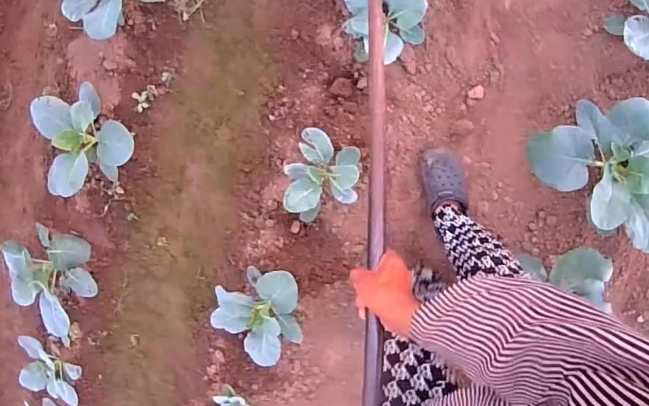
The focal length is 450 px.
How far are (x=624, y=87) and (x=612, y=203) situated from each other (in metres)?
0.328

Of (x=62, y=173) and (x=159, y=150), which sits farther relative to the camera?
(x=159, y=150)

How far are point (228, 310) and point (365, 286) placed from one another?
2.197 feet

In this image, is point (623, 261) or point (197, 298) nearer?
point (623, 261)

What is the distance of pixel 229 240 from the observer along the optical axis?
1262mm

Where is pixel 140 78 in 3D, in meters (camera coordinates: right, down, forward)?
(-0.498, -0.335, 1.123)

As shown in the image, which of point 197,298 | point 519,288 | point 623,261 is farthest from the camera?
point 197,298

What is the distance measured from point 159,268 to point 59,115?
53.9 centimetres

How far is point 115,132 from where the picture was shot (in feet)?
3.487

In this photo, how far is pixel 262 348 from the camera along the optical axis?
111.3 centimetres

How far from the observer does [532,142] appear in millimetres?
961

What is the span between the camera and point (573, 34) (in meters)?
0.961

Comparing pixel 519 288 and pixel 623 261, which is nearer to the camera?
pixel 519 288

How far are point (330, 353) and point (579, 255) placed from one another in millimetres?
756

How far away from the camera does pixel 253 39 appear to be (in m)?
1.107

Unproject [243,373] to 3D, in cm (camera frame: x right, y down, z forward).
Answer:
(-23.9, 50.5, 126.4)

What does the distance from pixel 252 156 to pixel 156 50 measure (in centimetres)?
39.2

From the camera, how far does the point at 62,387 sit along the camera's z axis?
1.315 metres

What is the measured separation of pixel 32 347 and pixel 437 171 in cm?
142.9

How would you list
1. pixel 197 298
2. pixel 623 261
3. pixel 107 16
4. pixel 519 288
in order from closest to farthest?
pixel 519 288, pixel 107 16, pixel 623 261, pixel 197 298

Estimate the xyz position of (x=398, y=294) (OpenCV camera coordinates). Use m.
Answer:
(0.091, 0.113, 0.548)

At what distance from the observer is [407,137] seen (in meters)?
1.087

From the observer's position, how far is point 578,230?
3.374ft
